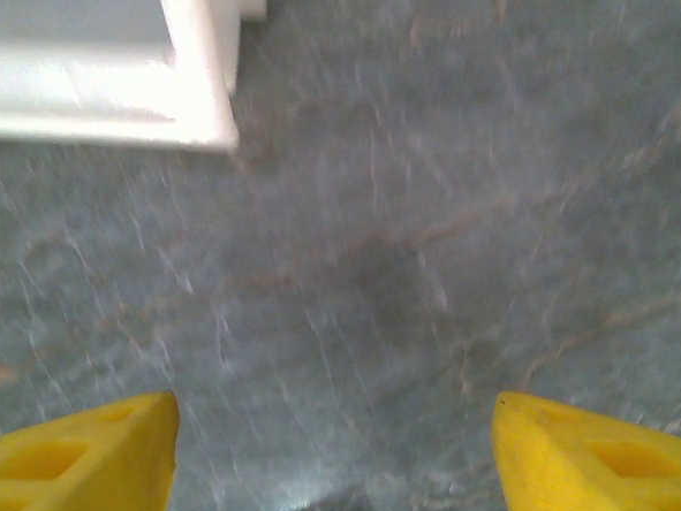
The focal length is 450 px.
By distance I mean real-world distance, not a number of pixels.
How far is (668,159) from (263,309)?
0.145m

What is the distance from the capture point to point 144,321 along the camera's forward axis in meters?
0.161

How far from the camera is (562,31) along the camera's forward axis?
0.151 m

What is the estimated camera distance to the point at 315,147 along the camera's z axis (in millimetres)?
157

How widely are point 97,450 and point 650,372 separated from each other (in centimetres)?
15.9

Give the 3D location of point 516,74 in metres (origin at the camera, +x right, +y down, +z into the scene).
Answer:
(0.060, -0.062, 0.152)

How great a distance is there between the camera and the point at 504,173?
152 millimetres

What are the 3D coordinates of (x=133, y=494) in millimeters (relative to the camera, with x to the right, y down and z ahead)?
(-34, 40, 74)

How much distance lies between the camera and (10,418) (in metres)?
0.165

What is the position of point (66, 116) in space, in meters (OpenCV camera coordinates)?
(-0.080, -0.040, 0.128)

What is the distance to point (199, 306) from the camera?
160mm

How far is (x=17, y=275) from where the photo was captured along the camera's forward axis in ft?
0.543

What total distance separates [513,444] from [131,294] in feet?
0.440

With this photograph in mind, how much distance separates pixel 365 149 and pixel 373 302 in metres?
0.053

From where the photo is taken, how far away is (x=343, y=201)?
15.6 cm

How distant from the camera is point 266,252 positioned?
15.8 centimetres

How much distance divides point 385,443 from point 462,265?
66mm

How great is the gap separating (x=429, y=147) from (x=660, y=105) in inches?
3.03
